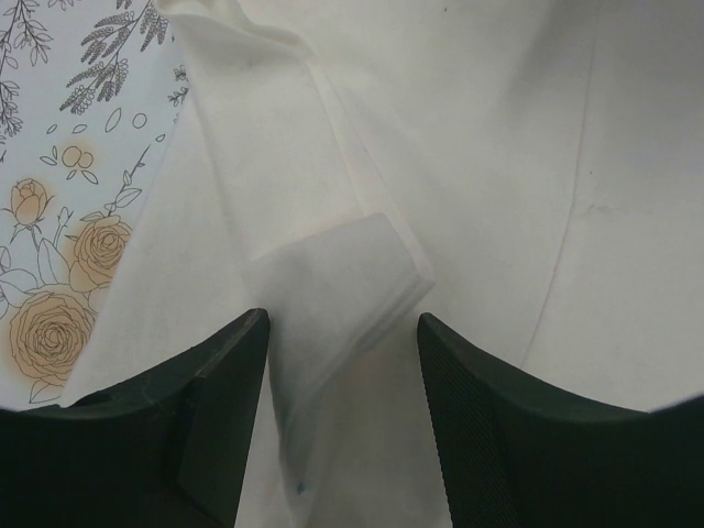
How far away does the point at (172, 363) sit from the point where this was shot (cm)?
roughly 9.5 cm
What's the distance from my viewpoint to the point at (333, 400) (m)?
roughly 0.151 m
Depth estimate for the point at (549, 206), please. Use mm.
roughly 159 mm
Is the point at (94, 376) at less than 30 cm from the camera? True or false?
true
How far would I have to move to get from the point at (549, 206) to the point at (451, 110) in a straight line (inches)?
roughly 2.0 in
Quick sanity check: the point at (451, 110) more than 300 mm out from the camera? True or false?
false
